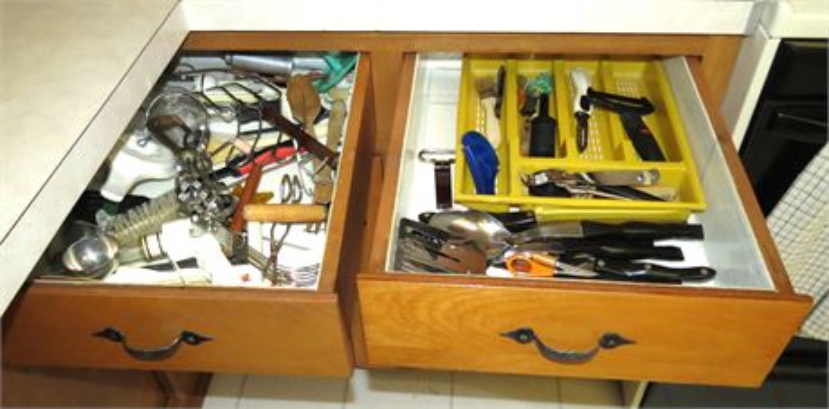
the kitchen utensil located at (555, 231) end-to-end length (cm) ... 32.4
